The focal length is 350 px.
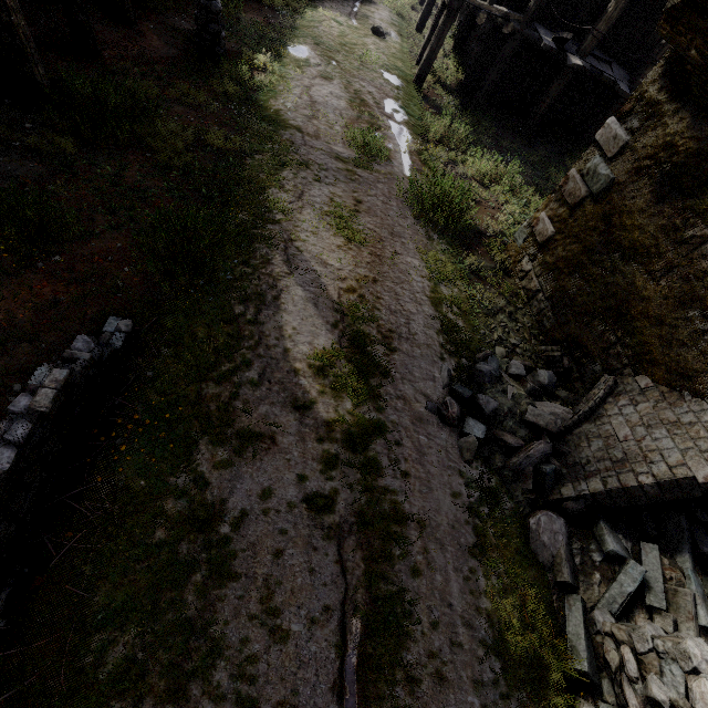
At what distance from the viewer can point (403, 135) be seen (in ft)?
34.2

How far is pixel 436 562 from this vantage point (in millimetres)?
3854

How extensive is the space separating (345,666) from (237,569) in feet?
4.25

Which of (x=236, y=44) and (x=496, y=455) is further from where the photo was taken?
(x=236, y=44)

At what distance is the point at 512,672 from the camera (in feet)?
11.3

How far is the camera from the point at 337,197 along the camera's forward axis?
25.0 ft

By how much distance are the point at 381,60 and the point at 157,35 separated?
7845 mm

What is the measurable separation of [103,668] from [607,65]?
1974cm

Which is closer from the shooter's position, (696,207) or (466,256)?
(696,207)

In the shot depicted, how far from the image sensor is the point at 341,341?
5312mm

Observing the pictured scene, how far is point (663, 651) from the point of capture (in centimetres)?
321

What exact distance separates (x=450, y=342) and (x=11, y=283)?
6210 mm

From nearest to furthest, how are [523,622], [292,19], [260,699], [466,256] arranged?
[260,699] → [523,622] → [466,256] → [292,19]

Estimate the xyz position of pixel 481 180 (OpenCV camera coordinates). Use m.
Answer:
(3.97, -5.38, 11.00)

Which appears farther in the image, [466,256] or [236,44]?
[236,44]

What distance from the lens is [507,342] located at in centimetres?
661

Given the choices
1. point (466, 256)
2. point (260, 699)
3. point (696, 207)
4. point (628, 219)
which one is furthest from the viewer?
point (466, 256)

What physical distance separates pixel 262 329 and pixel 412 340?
2325mm

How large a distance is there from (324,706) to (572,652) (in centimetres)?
260

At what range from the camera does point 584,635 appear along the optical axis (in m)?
3.71

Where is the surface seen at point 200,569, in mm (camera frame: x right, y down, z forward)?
(-1403, 1971, 3242)

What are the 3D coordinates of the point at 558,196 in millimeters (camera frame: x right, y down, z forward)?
(3991, -3082, 6922)

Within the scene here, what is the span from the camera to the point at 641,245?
209 inches
